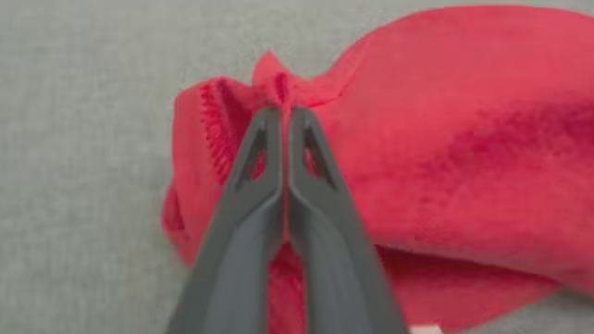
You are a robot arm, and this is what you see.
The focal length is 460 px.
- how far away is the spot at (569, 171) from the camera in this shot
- 5.3 inches
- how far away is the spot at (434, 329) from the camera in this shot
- 5.9 inches
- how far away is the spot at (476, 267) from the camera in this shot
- 6.0 inches
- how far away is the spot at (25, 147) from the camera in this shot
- 7.0 inches
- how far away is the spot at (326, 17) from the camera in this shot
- 9.5 inches
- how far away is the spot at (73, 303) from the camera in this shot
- 5.8 inches
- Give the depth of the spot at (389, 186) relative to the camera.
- 4.7 inches
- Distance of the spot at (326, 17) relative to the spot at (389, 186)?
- 5.9 inches
